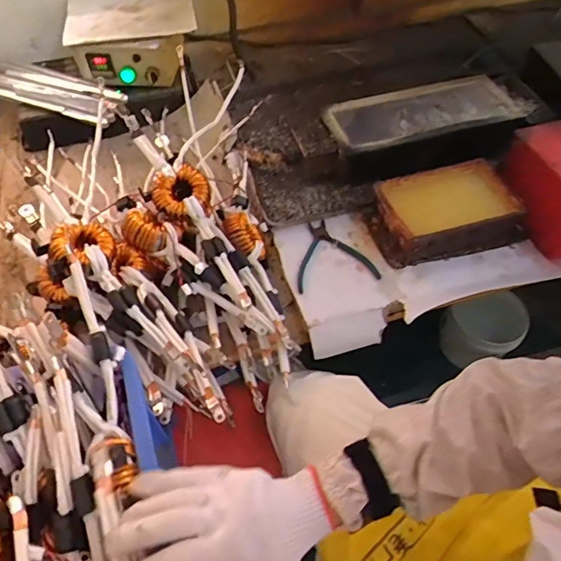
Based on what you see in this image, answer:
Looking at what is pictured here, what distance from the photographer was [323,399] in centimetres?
60.2

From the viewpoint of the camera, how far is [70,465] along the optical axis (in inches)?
16.53

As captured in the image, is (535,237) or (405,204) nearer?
(535,237)

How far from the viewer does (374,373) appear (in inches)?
62.21

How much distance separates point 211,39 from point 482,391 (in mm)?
1061

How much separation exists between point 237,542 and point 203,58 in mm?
1068

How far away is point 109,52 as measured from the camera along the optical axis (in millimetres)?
913

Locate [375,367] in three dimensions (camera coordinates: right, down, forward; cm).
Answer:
(32.1, 29.4, 157.2)

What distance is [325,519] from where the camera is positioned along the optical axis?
15.42 inches

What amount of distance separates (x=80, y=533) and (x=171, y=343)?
21.3 centimetres

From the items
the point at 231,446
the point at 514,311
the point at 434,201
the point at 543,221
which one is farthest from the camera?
the point at 514,311

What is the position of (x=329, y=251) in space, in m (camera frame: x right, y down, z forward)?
(0.078, -0.046, 0.740)

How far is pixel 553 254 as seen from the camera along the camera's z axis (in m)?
0.726

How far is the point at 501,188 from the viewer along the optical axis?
0.742 meters

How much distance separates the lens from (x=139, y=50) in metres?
0.903

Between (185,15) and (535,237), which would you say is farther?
(185,15)

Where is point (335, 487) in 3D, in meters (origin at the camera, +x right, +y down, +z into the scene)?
(0.046, 0.173, 0.387)

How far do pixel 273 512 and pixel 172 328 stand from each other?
0.860 feet

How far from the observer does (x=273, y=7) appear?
116.9cm

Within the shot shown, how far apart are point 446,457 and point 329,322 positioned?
319mm

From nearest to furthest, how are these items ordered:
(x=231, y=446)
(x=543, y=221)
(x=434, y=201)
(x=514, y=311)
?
1. (x=231, y=446)
2. (x=543, y=221)
3. (x=434, y=201)
4. (x=514, y=311)

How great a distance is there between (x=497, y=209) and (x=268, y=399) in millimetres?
474
